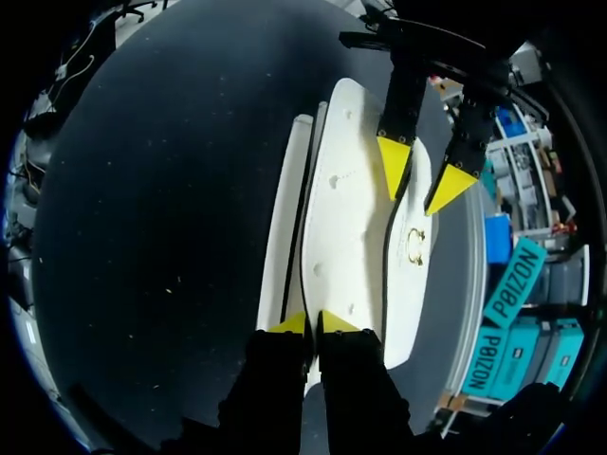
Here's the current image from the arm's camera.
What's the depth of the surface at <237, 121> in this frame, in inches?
~4.9 in

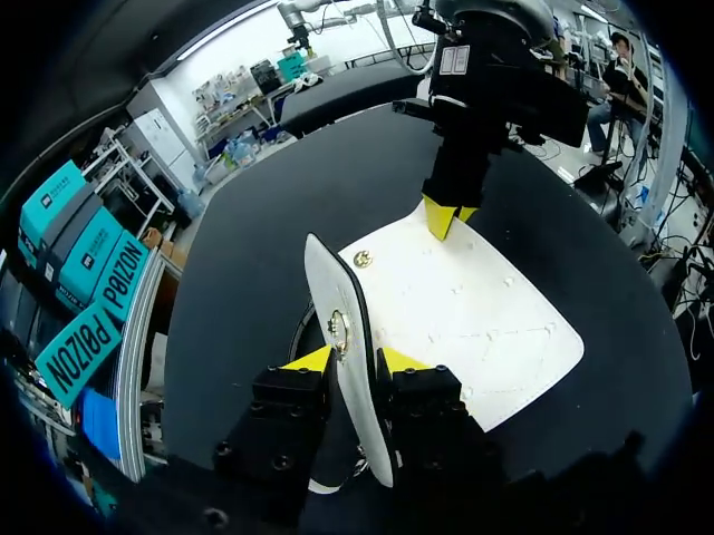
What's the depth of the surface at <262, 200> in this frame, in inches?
~17.4 in

